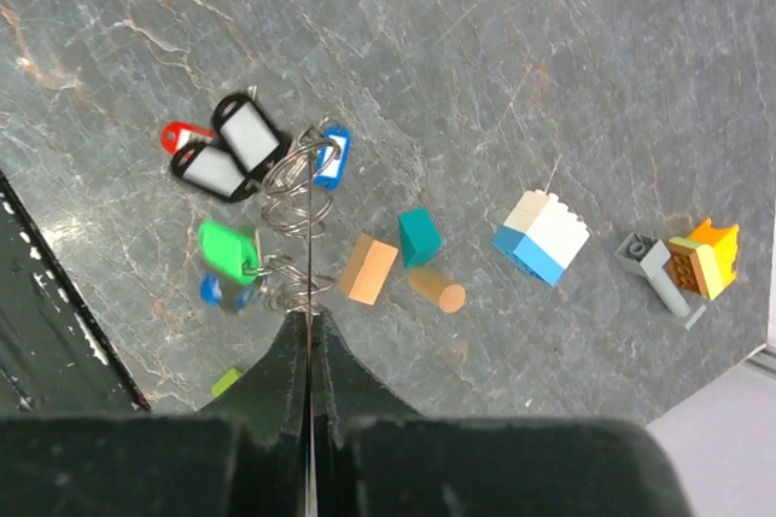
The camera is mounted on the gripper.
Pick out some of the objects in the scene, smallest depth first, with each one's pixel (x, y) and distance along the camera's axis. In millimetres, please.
1. lime green block: [226, 250], 377 mm
2. white and blue toy brick: [332, 169], 388 mm
3. orange wooden block: [369, 265], 402 mm
4. wooden cylinder: [448, 295], 407 mm
5. teal block: [420, 238], 422 mm
6. white and blue toy brick: [541, 236], 446 mm
7. gray toy brick: [642, 255], 511 mm
8. yellow toy brick: [694, 267], 537 mm
9. yellow toy brick: [724, 244], 538 mm

